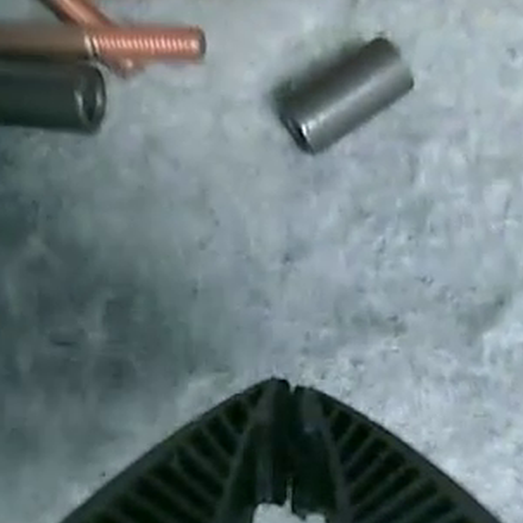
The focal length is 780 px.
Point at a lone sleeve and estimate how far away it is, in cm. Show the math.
Location: (344, 95)
Endpoints: (284, 127), (401, 55)
Size in the image = √((401 - 284)² + (127 - 55)²) = 137 px
Physical size ≈ 3.6 cm
Depth = focal length · physical size / size in the image = 780 · 3.6 / 137 = 20.5 cm
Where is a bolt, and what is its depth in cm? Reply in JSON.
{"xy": [59, 38], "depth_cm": 20.4}
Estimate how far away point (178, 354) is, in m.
0.196
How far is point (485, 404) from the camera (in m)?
0.193
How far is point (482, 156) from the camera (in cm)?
21.3
